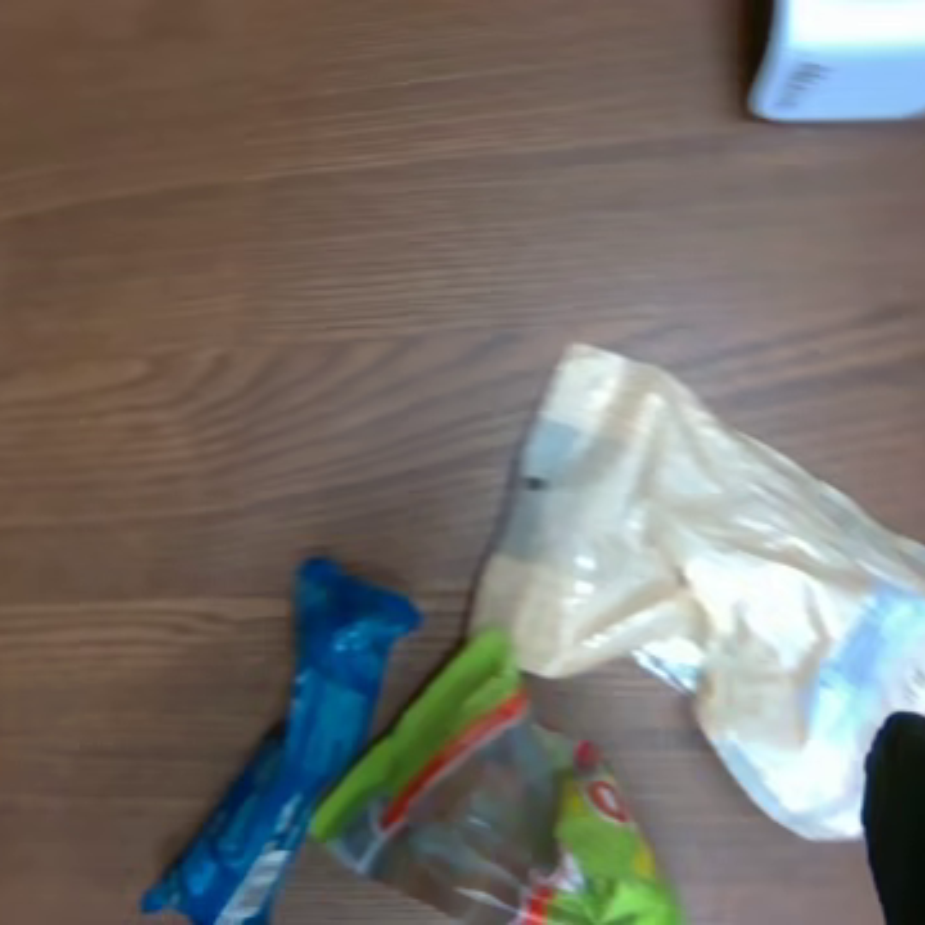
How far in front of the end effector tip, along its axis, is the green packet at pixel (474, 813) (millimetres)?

That'd be 169 mm.

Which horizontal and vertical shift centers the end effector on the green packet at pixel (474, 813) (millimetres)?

25 mm right and 201 mm down in the end effector's frame.

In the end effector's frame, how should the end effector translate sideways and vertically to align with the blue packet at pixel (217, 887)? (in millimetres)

In the gripper frame, pointing the fingers straight at the blue packet at pixel (217, 887) calls for a shift of 85 mm left and 252 mm down.

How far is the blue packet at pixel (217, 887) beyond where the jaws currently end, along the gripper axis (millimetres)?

172 mm along the approach axis.

